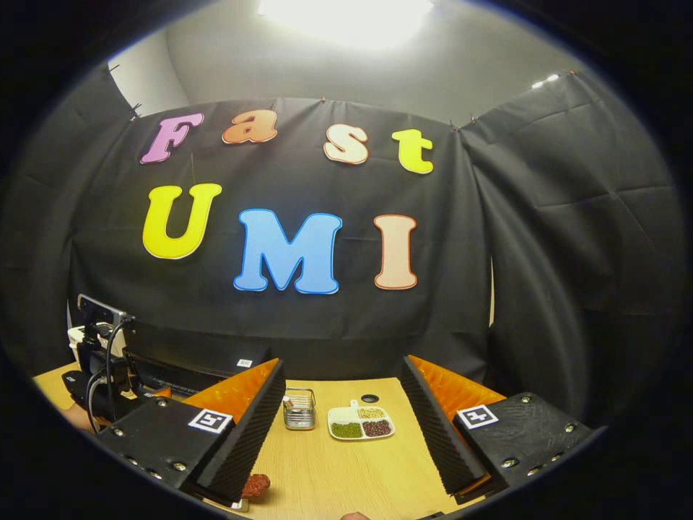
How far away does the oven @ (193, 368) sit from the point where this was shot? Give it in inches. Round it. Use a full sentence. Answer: In camera coordinates, the oven @ (193, 368) has a depth of 13 inches.
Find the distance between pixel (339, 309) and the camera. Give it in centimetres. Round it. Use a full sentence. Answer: Measured from the camera, pixel (339, 309) is 75 centimetres away.
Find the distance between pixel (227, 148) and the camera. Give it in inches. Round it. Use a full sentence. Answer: From where the picture was taken, pixel (227, 148) is about 30 inches away.
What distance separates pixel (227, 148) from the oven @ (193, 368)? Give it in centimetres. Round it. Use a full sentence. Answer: A straight line from pixel (227, 148) to the oven @ (193, 368) would be 90 centimetres long.
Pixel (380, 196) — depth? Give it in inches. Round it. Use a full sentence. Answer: In this image, the depth of pixel (380, 196) is roughly 33 inches.
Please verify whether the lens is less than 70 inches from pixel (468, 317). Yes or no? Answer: Yes
